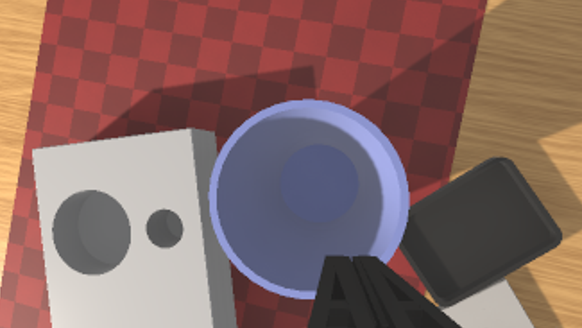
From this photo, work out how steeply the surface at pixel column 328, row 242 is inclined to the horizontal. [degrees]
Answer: 84
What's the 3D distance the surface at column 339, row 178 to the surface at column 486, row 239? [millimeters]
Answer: 87
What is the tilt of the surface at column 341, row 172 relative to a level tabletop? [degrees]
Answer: 0
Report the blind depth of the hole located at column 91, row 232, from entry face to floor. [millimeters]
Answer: 25
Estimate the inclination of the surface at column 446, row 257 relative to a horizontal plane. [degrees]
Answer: 0
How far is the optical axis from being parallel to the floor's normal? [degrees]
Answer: 6
